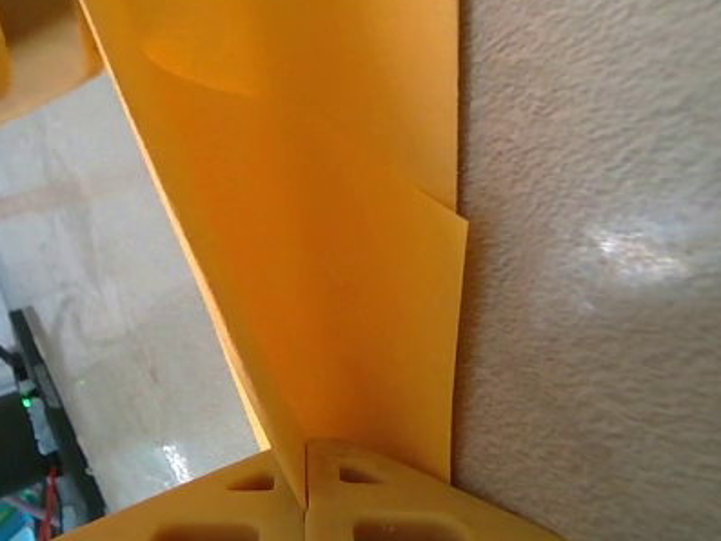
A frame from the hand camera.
- How far away does the surface at (x=318, y=80) sit from the point where this was shot?
(A) 7.5 cm
(B) 13.6 cm
- A
- How far away does the surface at (x=98, y=342) sit from the point where this was shot?
(A) 26.0 cm
(B) 54.2 cm
- A
- How far away does the surface at (x=444, y=64) sit from the point where this was shot?
(A) 6.2 cm
(B) 9.0 cm
(C) 13.0 cm
(D) 18.8 cm
- A
- How far away does the surface at (x=480, y=108) sit from the point where this was shot?
(A) 9.3 cm
(B) 6.1 cm
- B
- How far away does the surface at (x=462, y=244) sit from the point where this was shot?
(A) 6.8 cm
(B) 46.5 cm
(C) 12.9 cm
(D) 24.5 cm
- A
- How far away does the surface at (x=395, y=33) sit from the point where this was shot?
(A) 3.3 cm
(B) 4.6 cm
(C) 6.5 cm
- C
- what is distance of the surface at (x=91, y=106) to the camera
(A) 17.3 cm
(B) 10.9 cm
(C) 6.8 cm
(D) 27.5 cm
- A
- Checking: how far is the surface at (x=480, y=108) from the surface at (x=98, y=342)?
(A) 23.0 cm
(B) 10.6 cm
- A
